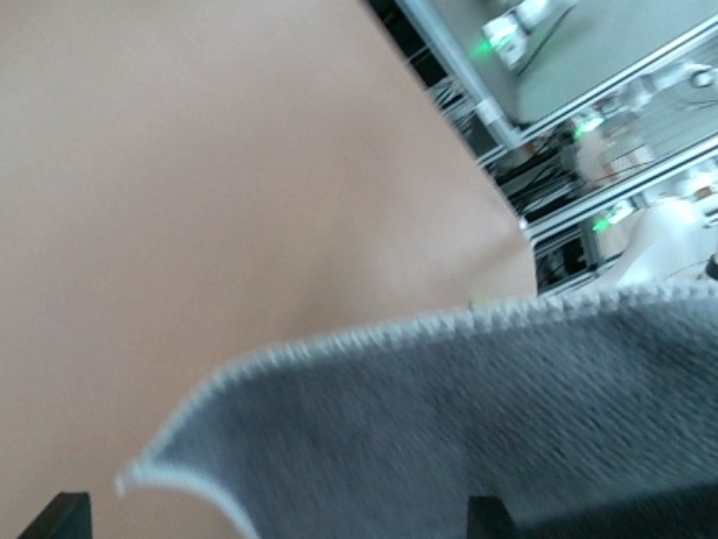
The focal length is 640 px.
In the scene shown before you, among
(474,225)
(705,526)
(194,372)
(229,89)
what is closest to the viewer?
(705,526)

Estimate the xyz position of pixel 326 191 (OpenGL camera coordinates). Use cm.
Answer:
(-4.9, 11.4, -93.1)

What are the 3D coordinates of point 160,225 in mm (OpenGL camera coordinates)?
(-196, 43, -616)

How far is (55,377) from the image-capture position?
1.487 ft

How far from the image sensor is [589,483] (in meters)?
0.203

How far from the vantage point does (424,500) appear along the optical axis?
21.4 cm

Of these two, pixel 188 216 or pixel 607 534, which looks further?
pixel 188 216

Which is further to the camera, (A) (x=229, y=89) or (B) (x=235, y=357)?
(A) (x=229, y=89)

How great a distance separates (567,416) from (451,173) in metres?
1.290

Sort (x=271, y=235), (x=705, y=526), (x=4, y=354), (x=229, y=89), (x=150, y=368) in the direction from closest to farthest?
(x=705, y=526) → (x=4, y=354) → (x=150, y=368) → (x=271, y=235) → (x=229, y=89)

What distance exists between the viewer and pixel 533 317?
7.78 inches

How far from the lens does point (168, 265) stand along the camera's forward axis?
0.600 m

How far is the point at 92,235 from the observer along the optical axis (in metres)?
0.541

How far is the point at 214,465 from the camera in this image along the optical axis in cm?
20.3

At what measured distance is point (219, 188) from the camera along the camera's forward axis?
72.1 cm

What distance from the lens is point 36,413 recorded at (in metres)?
0.430

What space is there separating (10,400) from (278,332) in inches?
12.28

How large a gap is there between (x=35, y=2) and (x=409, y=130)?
0.862m

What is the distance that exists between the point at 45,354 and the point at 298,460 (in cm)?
32.3

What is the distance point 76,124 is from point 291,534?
49.4 cm

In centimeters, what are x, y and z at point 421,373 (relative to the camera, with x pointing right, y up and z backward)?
(1.9, -3.3, -20.4)

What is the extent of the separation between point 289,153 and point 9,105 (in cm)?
41.8

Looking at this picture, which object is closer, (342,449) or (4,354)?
(342,449)
